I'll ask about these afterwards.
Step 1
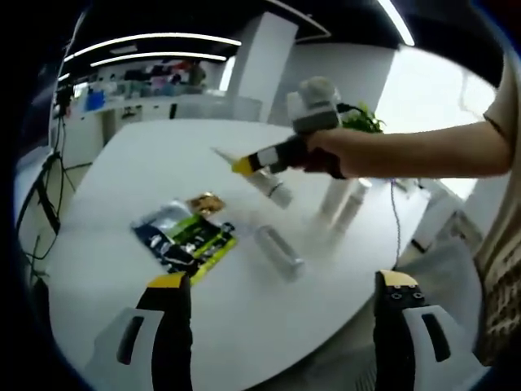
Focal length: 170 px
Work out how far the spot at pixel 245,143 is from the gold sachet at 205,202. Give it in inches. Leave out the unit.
17.8
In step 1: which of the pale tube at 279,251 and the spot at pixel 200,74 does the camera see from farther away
spot at pixel 200,74
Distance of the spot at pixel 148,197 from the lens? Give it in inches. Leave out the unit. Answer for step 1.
11.0
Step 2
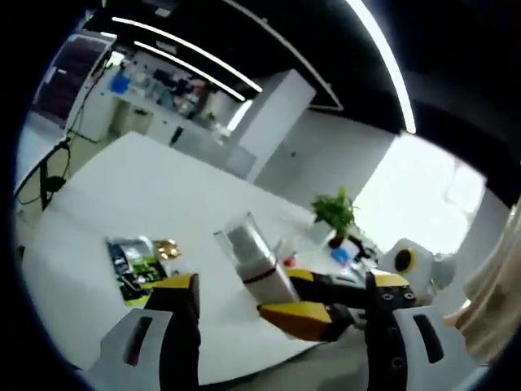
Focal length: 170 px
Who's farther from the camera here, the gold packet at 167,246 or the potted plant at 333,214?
potted plant
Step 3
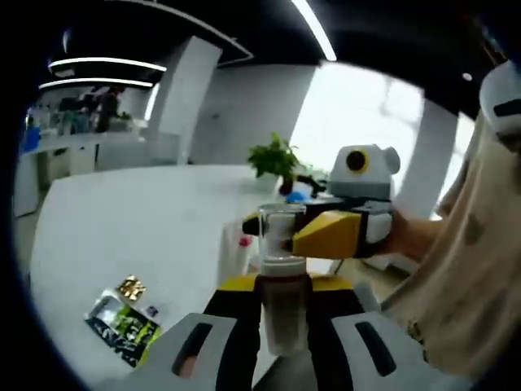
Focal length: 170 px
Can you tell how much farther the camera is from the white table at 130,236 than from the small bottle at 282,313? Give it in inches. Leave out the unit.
10.6
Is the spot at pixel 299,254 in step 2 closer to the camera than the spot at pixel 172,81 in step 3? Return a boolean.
True
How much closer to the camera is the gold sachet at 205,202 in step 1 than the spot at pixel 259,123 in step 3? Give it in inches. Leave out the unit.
88.6
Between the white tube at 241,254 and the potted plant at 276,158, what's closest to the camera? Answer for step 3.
white tube
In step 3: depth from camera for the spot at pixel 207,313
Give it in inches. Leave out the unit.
2.6
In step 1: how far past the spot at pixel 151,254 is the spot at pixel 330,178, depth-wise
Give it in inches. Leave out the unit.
16.8
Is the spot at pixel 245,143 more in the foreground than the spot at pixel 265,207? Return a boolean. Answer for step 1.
False
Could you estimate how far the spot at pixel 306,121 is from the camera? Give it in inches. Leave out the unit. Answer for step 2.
137.0
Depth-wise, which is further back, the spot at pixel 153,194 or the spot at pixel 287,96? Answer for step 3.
spot at pixel 287,96
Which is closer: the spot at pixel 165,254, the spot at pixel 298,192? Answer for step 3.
spot at pixel 165,254
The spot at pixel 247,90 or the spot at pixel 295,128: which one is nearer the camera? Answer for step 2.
spot at pixel 295,128
